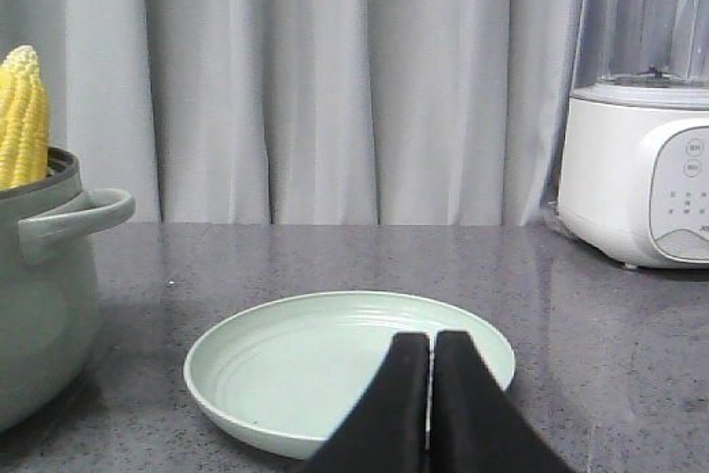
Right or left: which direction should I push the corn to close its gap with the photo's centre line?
right
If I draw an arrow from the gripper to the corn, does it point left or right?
left
